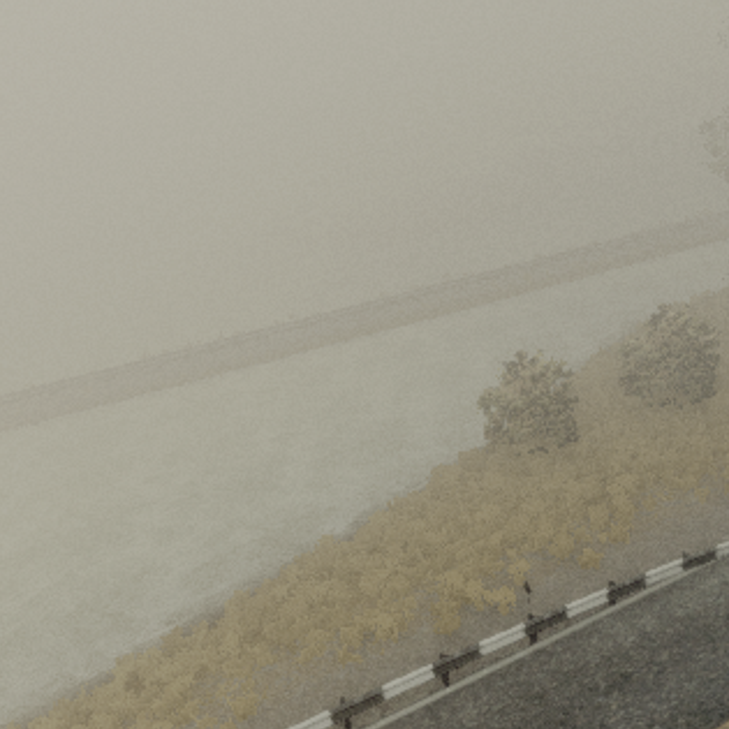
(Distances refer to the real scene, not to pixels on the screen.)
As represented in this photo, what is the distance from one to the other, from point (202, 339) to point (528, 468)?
33.3 metres

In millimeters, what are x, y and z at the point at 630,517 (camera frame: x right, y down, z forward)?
(6759, 3870, 18236)

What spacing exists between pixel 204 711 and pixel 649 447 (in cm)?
1424

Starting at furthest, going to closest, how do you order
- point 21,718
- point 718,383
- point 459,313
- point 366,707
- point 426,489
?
point 459,313 > point 718,383 > point 426,489 > point 21,718 > point 366,707

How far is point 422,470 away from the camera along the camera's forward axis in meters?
24.4

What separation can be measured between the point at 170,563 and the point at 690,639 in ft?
47.9

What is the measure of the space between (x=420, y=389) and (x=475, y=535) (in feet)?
45.1

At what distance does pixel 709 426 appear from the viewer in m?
22.4

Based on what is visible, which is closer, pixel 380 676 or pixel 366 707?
pixel 366 707

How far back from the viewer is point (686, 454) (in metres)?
20.0

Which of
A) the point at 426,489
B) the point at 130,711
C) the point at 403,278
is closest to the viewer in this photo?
the point at 130,711

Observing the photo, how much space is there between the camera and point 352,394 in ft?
111

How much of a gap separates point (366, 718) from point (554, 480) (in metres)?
9.45

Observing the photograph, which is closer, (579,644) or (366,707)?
(366,707)

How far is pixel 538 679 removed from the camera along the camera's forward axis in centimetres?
1360

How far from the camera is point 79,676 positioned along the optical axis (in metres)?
17.5

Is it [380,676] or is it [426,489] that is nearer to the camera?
[380,676]
